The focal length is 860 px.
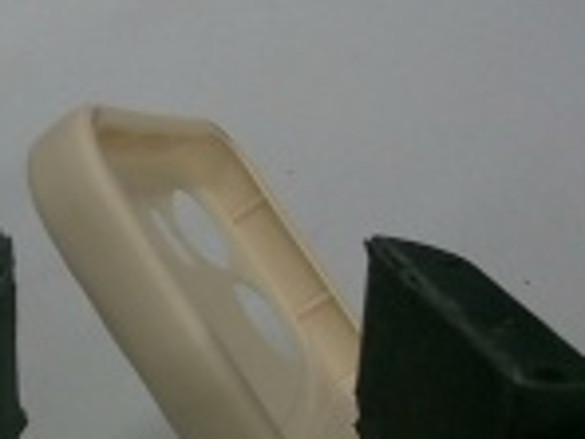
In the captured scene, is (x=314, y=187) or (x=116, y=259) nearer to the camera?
(x=116, y=259)

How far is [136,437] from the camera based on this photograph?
0.761 ft

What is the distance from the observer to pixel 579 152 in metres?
0.374

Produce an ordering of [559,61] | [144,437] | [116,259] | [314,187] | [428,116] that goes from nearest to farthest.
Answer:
1. [116,259]
2. [144,437]
3. [314,187]
4. [428,116]
5. [559,61]

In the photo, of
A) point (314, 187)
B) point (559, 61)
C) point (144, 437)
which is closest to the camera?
point (144, 437)

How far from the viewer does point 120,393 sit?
238 mm

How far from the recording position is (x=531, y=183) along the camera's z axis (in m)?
0.352

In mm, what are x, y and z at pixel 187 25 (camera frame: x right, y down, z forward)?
(-42, -76, 338)

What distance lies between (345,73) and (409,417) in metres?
0.271

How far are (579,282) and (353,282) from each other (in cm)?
8.9

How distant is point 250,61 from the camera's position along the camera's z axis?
1.112 feet

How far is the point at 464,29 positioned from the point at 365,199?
0.119m

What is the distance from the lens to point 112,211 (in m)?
0.090

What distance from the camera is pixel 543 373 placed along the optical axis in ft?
0.258

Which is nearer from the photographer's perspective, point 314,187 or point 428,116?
point 314,187

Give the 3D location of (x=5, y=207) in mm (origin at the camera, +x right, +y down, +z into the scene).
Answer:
(-89, -4, 258)

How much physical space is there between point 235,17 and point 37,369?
6.98 inches

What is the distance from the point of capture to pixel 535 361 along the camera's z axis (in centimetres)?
8.0

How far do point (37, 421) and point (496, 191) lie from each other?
0.198 m

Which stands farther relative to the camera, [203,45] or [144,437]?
[203,45]

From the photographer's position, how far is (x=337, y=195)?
31.4 centimetres

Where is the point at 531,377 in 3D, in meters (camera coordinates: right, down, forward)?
(0.020, 0.013, 0.077)

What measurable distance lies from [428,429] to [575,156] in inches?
11.86
